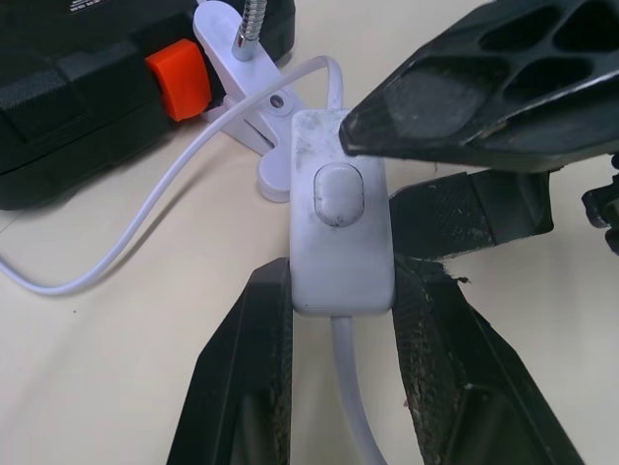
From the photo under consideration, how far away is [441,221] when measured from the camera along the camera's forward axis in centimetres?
13.4

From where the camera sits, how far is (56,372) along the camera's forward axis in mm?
163

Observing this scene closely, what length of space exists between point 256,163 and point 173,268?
79 mm

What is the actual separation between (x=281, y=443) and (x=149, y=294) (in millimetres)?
137

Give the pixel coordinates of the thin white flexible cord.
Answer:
(152, 198)

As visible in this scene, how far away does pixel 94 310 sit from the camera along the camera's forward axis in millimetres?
178

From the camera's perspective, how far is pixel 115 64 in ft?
0.61

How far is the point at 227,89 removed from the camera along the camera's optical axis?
215mm

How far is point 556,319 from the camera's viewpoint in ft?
0.56

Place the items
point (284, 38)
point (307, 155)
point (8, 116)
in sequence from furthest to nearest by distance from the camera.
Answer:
point (284, 38)
point (8, 116)
point (307, 155)

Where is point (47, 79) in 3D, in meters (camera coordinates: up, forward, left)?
(0.070, 0.173, 0.119)

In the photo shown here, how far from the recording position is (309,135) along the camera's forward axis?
10.1cm

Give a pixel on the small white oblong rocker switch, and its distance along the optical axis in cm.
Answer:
(337, 221), 8.7 cm

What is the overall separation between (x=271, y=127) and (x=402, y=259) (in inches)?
5.68

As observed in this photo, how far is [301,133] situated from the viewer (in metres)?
0.10

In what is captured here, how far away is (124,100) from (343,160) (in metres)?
0.15

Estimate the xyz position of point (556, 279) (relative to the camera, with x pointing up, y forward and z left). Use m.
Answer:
(-0.022, 0.182, -0.117)

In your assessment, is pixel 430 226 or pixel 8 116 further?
pixel 8 116
